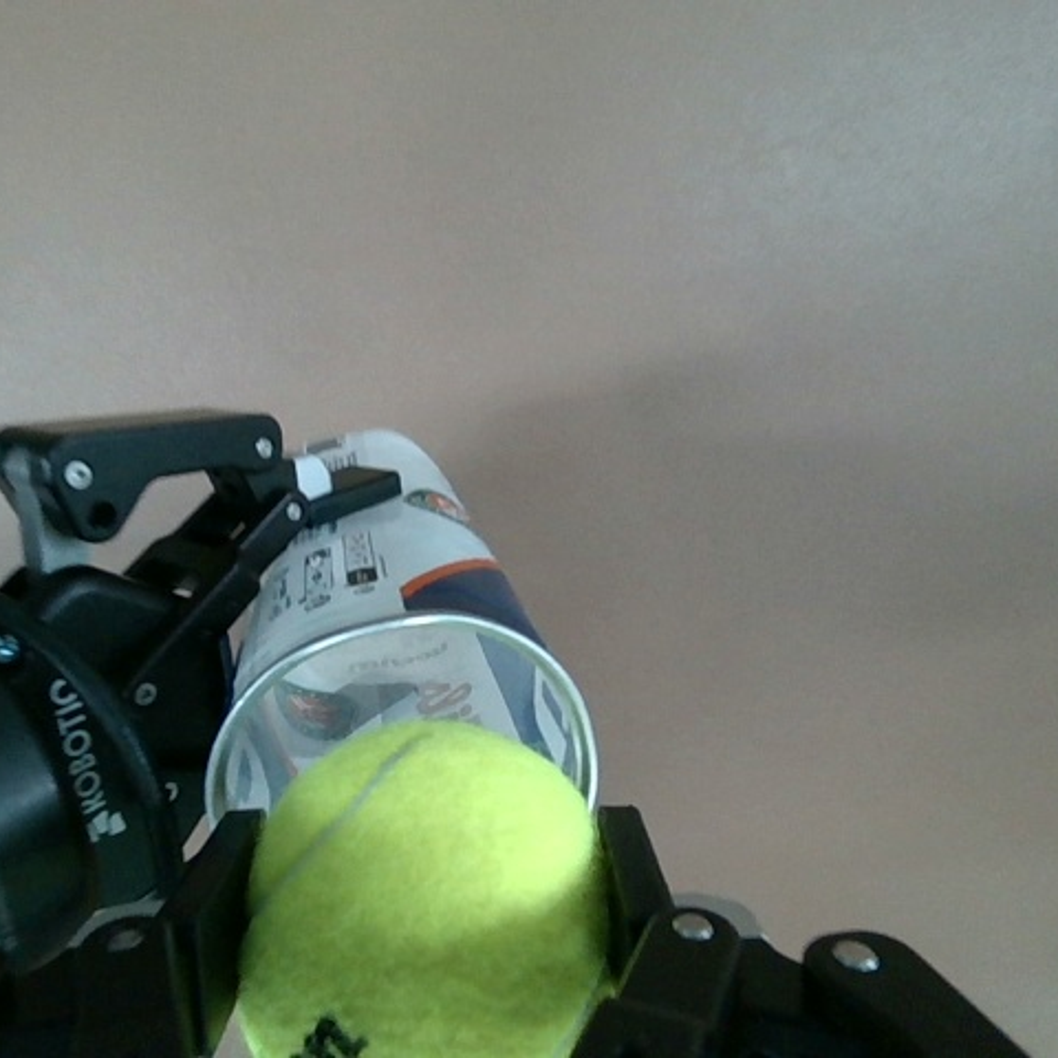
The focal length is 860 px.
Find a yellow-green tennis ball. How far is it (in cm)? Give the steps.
Position in the image: (426, 891)
Endpoints: (250, 889), (602, 889)
Apparent span = 602 - 250 = 352 px
Real span: about 5.4 cm
Distance from the camera = focal length * real span / apparent span = 860 * 5.4 / 352 = 13.2 cm
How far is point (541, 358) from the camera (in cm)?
39.8
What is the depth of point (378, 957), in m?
0.12
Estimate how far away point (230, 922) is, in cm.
13.0
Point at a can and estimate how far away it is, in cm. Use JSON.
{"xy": [386, 618], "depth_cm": 15.8}
